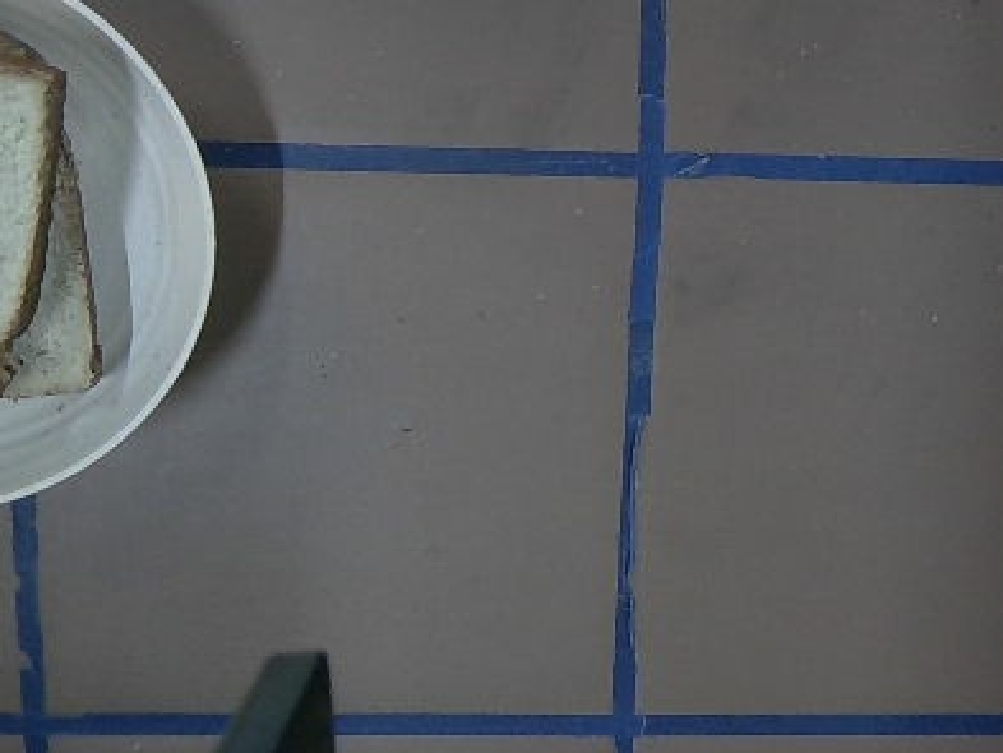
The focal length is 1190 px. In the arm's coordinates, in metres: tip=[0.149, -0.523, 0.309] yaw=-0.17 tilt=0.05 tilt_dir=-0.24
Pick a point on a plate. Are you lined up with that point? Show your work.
Plate: pixel (146, 200)
Where the gripper would land: (590, 303)
Gap right in the picture ≈ -0.164 m
Gap up in the picture ≈ 0.047 m
Picture right, in the arm's axes = (cos(yaw), sin(yaw)) = (cos(-0.17), sin(-0.17)) = (0.986, -0.169)
Picture up, in the arm's axes = (-sin(yaw), cos(yaw)) = (0.169, 0.986)
Move = gap right × picture right + gap up × picture up = -0.164 × (0.986, -0.169) + 0.047 × (0.169, 0.986) = (-0.154, 0.074) m
Target = tip + move = (0.149, -0.523) + (-0.154, 0.074) = (-0.005, -0.449) m
Length of the move = √((-0.154)² + 0.074²) = 0.171 m
Lined up (within 0.02 m)? 0.171 ≥ 0.02, so no
